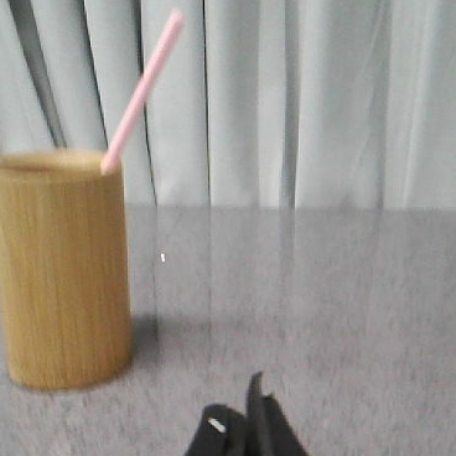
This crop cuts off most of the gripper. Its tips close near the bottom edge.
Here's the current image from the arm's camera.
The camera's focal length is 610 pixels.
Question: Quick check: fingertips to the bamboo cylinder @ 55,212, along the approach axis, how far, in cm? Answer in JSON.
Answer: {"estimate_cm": 23.2}

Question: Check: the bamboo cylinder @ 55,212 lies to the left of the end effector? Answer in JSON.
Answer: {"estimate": true}

